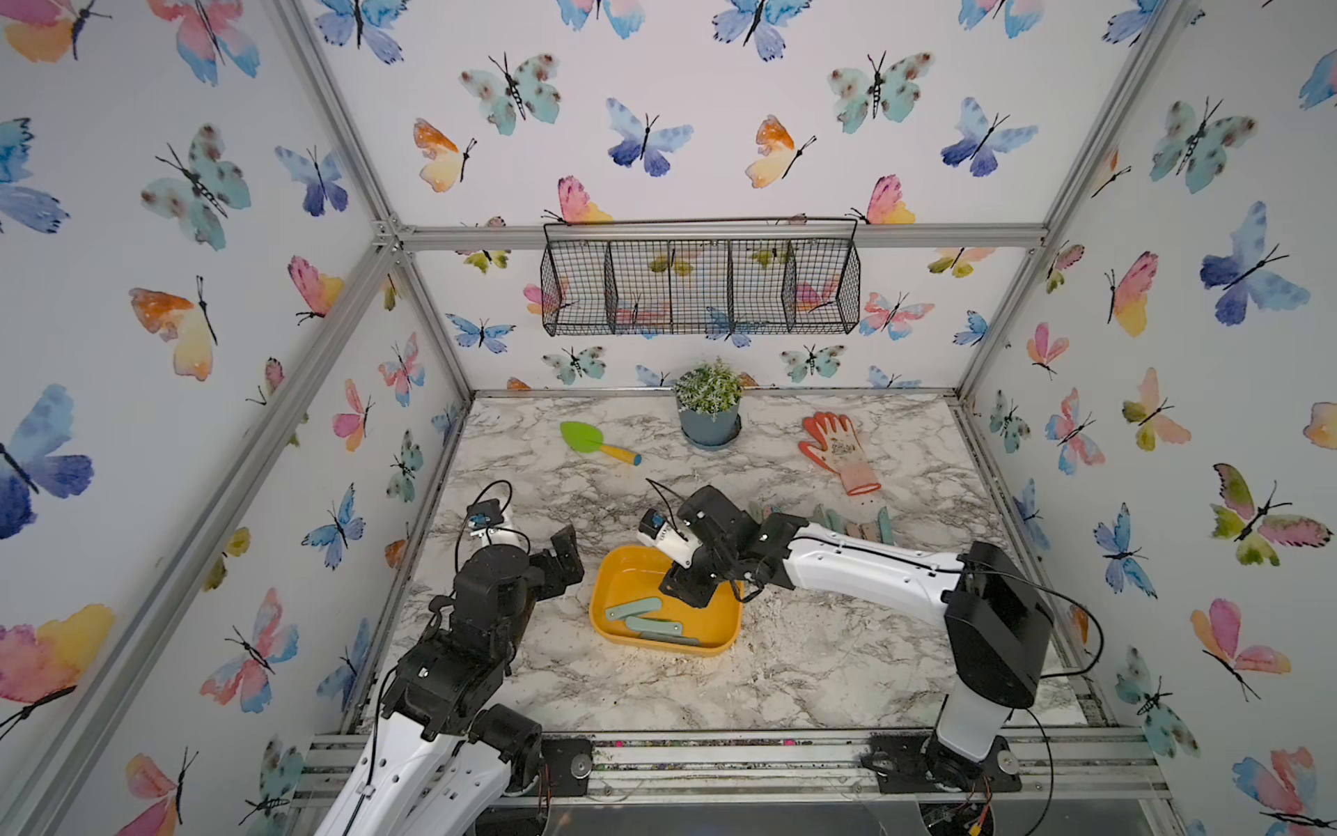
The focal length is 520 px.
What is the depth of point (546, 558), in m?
0.634
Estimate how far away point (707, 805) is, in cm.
72.7
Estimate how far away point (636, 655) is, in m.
0.858
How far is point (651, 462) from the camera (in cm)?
110.8
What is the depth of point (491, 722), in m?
0.665
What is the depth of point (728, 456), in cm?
112.0
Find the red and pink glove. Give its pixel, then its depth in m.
(844, 454), 1.103 m
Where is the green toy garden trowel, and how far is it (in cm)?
(580, 435), 115.8 cm
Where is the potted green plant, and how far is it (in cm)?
(711, 393), 101.4 cm
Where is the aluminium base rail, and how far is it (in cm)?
(783, 765), 76.5 cm
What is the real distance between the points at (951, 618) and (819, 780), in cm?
44.1
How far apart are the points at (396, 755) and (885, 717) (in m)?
0.670
